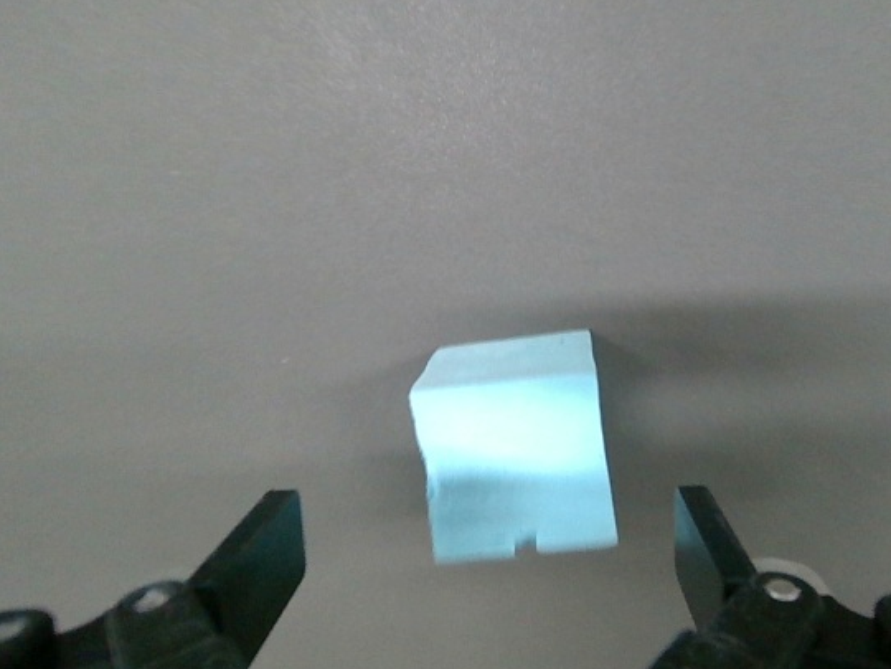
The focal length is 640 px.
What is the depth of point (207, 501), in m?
0.270
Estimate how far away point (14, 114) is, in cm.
25.0
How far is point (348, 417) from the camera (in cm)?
26.2
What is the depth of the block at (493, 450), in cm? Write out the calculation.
Physical size: about 5.6 cm
Opposite edges: (425, 459), (600, 437)
Size in pixels = sqrt((600 - 425)^2 + (459 - 437)^2) = 176 px
Depth = focal length * physical size / size in pixels = 640 * 5.6 / 176 = 20.4 cm
